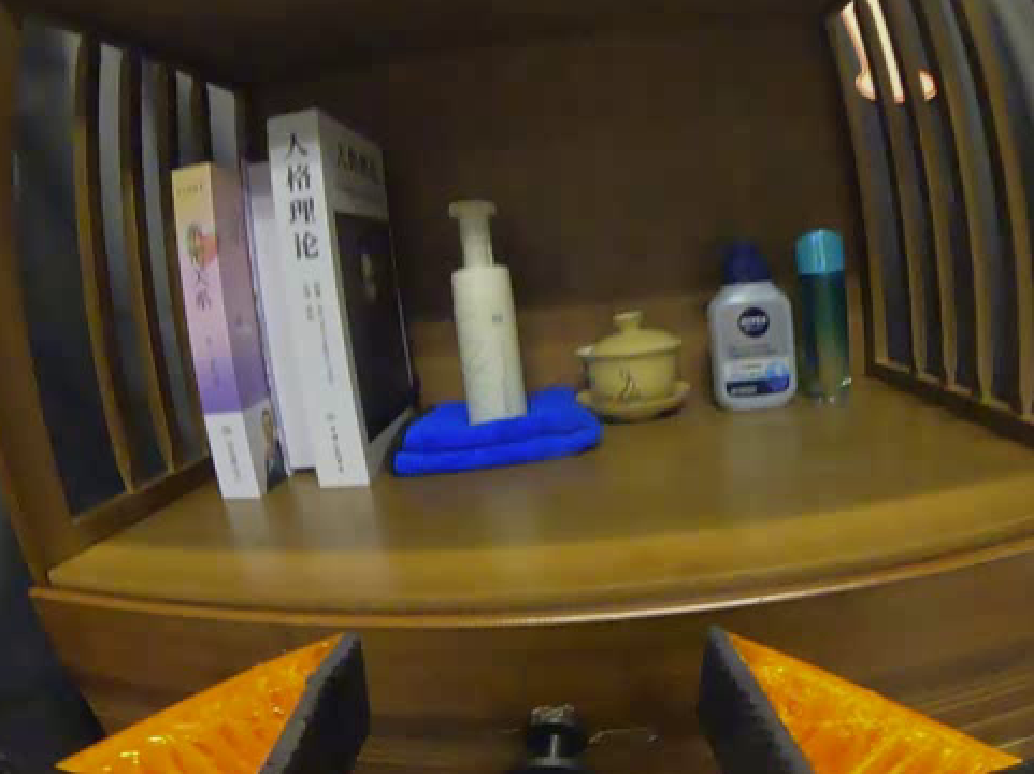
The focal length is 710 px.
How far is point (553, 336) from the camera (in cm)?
59.4
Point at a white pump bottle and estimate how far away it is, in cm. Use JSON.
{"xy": [484, 304], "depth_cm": 49.1}
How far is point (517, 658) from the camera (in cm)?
25.2
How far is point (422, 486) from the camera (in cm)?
40.6
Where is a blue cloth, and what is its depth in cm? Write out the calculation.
Location: (551, 433)
Opposite edges: (401, 443), (595, 418)
Span in pixels = sqrt((595 - 401)**2 + (443 - 418)**2) = 196 px
Actual span ~ 12.5 cm
Distance from the camera = focal length * actual span / span in pixels = 710 * 12.5 / 196 = 45.3 cm
